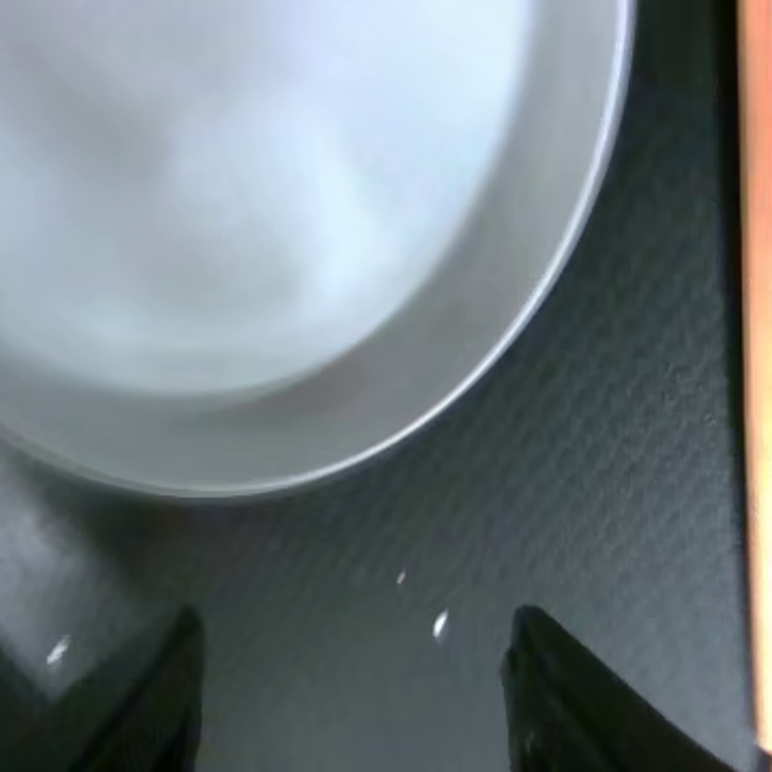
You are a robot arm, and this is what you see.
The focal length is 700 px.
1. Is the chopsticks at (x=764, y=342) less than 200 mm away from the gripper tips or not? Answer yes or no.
Yes.
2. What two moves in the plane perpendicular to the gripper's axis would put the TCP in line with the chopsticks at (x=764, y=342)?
Right by 84 mm, then up by 20 mm.
